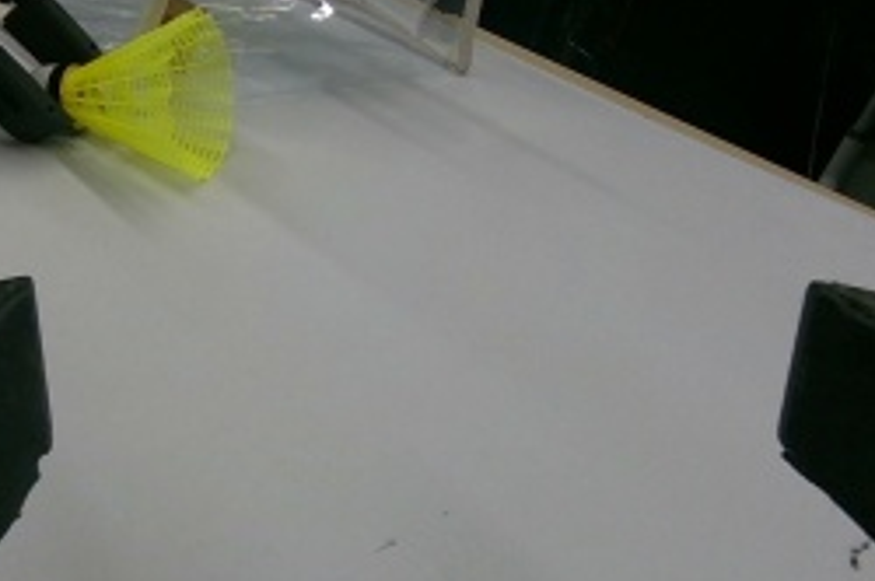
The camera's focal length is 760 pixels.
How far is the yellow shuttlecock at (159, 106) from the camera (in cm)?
27.9
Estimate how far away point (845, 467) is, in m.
0.082
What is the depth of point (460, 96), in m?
0.448
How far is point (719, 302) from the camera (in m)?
0.304
